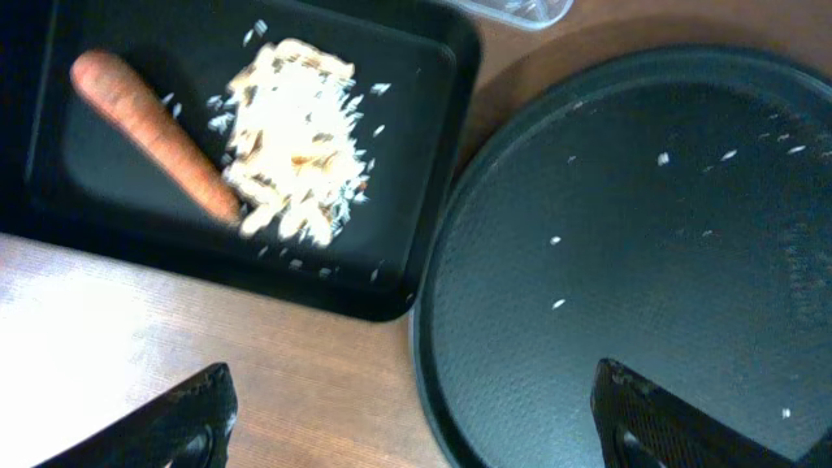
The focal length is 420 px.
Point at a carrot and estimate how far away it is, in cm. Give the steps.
Location: (111, 86)
Opposite edges: (145, 152), (176, 122)
Size in pixels = sqrt((176 - 145)**2 + (152 - 122)**2) = 43 px
Actual size ~ 2.5 cm
Distance from the camera = focal length * actual size / size in pixels = 420 * 2.5 / 43 = 24.4 cm
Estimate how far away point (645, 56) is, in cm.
26.2
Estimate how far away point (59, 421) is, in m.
0.288
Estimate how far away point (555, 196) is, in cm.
28.4
